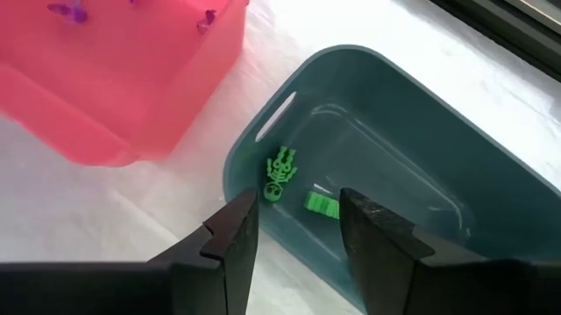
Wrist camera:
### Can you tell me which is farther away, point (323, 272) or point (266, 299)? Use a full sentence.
Of point (323, 272) and point (266, 299), the one sitting further away is point (266, 299).

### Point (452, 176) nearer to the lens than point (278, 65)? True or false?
true

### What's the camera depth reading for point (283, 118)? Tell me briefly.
The depth of point (283, 118) is 16.8 centimeters.

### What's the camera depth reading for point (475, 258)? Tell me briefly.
Measured from the camera, point (475, 258) is 6.1 centimeters away.

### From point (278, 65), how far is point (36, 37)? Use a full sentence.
Measured in 3D, the distance from point (278, 65) to point (36, 37) is 16.8 centimeters.

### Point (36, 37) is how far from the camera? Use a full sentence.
From the look of it, point (36, 37) is 19.5 centimeters from the camera.

